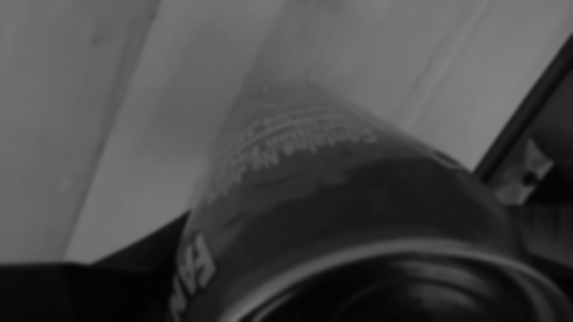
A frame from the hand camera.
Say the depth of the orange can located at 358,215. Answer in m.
Roughly 0.047 meters from the viewpoint.
